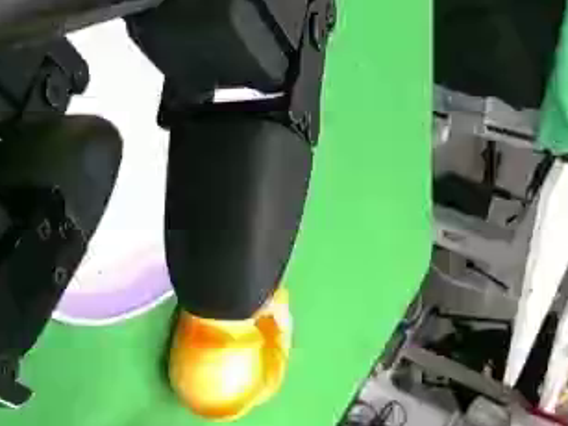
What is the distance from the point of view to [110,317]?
0.346 metres

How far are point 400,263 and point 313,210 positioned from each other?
0.823 feet

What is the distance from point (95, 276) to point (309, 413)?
0.378 m

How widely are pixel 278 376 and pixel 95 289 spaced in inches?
6.87

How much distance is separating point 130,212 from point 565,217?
1173 millimetres

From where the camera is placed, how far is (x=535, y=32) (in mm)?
944

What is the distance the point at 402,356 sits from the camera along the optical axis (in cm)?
283.5

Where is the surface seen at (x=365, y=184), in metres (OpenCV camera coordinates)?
(0.067, -0.025, 0.620)

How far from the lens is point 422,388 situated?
275.8cm

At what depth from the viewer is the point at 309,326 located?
1.989ft

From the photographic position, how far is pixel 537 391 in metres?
2.592

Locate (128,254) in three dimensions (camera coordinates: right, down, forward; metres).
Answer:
(-0.077, 0.021, 0.359)

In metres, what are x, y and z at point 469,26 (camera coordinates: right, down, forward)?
(0.248, -0.252, 0.991)

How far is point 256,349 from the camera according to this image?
1.453 ft

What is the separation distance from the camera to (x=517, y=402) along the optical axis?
2623 millimetres

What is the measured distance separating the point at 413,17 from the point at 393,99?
0.069 metres

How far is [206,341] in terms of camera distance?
41.7cm
